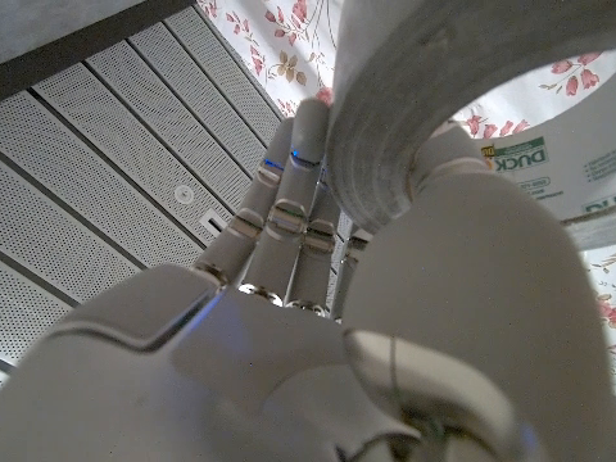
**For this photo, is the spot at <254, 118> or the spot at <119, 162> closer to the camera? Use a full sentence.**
In this photo, of the spot at <254, 118> and the spot at <119, 162>, the one closer to the camera is the spot at <119, 162>.

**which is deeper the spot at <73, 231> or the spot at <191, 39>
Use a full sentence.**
In terms of distance to the camera, between the spot at <73, 231> and the spot at <191, 39> the larger belongs to the spot at <191, 39>.

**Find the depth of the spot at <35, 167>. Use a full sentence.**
The spot at <35, 167> lies at roughly 92.4 cm from the camera.

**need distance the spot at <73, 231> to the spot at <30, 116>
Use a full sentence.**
The spot at <73, 231> and the spot at <30, 116> are 35.5 cm apart.

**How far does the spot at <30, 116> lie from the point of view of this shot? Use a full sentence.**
The distance from the camera to the spot at <30, 116> is 94.2 cm.

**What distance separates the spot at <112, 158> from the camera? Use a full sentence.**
The spot at <112, 158> has a depth from the camera of 105.5 cm.

